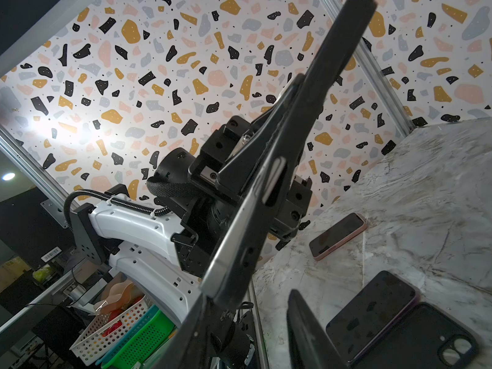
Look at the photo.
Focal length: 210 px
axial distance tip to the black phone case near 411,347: 8.4 centimetres
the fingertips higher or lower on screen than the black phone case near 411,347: Higher
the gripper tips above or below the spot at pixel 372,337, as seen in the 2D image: Above
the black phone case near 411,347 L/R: Right
